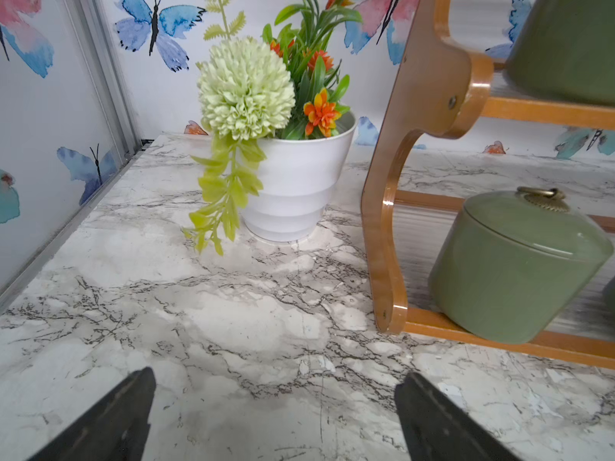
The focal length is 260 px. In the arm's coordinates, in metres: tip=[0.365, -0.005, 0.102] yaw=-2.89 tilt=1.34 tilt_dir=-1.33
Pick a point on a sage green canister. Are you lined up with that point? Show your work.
Sage green canister: pixel (524, 250)
Where the gripper would land if lowered vertically: (267, 452)
Error right in the image ≈ 0.139 m
Error up in the image ≈ 0.064 m
Image right, in the arm's axes = (cos(yaw), sin(yaw)) = (cos(-2.89), sin(-2.89)) = (-0.969, -0.249)
Image up, in the arm's axes = (-sin(yaw), cos(yaw)) = (0.249, -0.969)
Move = error right * image right + error up * image up = 0.139 * (-0.969, -0.249) + 0.064 * (0.249, -0.969) = (-0.119, -0.097) m
New position = tip + move = (0.365, -0.005) + (-0.119, -0.097) = (0.246, -0.102) m
Length of the move = sqrt((-0.119)^2 + (-0.097)^2) = 0.154 m
Lined up (within 0.02 m)? 0.154 >= 0.02, so no
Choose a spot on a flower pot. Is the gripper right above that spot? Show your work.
Flower pot: pixel (298, 173)
Where the gripper would land if lowered vertically: (267, 452)
Error right in the image ≈ 0.021 m
Error up in the image ≈ 0.150 m
Image right, in the arm's axes = (cos(yaw), sin(yaw)) = (cos(-2.89), sin(-2.89)) = (-0.969, -0.249)
Image up, in the arm's axes = (-sin(yaw), cos(yaw)) = (0.249, -0.969)
Move = error right * image right + error up * image up = 0.021 * (-0.969, -0.249) + 0.150 * (0.249, -0.969) = (0.017, -0.151) m
New position = tip + move = (0.365, -0.005) + (0.017, -0.151) = (0.382, -0.156) m
Length of the move = sqrt(0.017^2 + (-0.151)^2) = 0.152 m
Lined up (within 0.02 m)? 0.152 >= 0.02, so no
